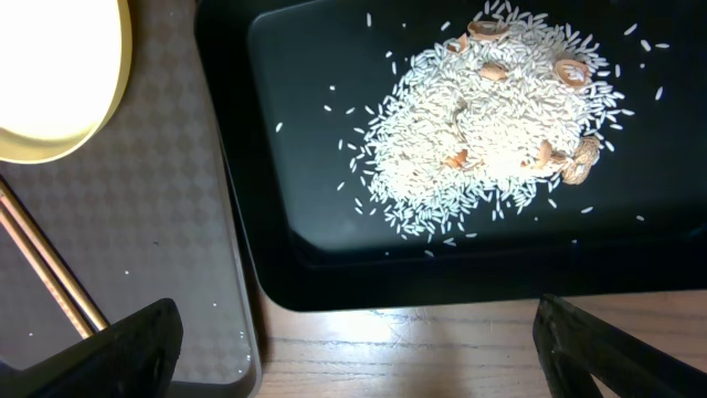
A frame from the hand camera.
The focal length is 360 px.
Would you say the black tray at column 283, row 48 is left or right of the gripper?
It's left for the black tray at column 283, row 48.
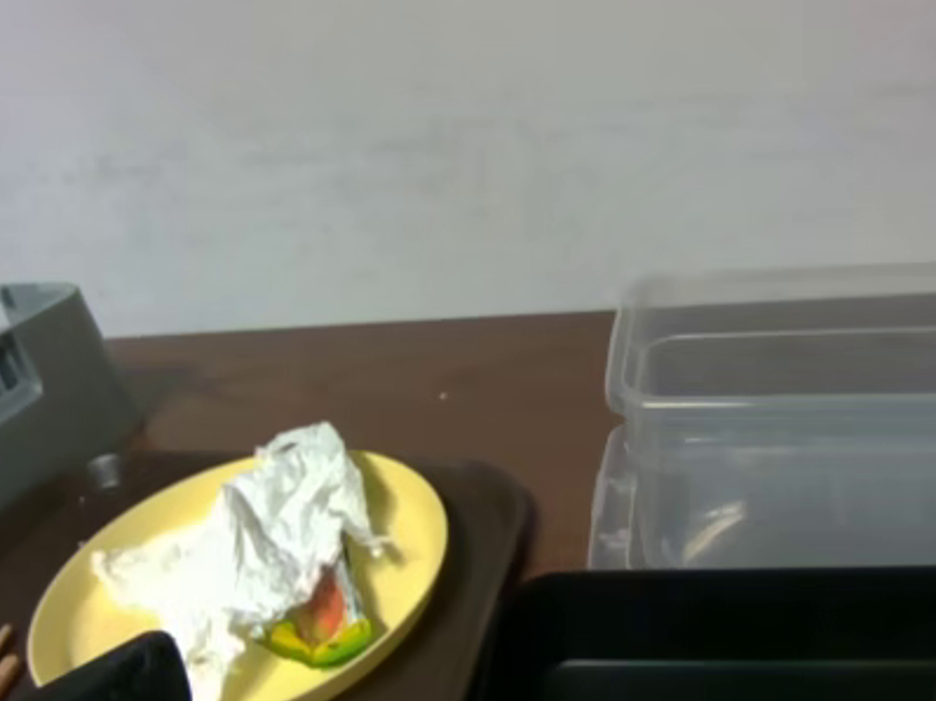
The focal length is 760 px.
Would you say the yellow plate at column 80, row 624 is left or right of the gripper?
It's left for the yellow plate at column 80, row 624.
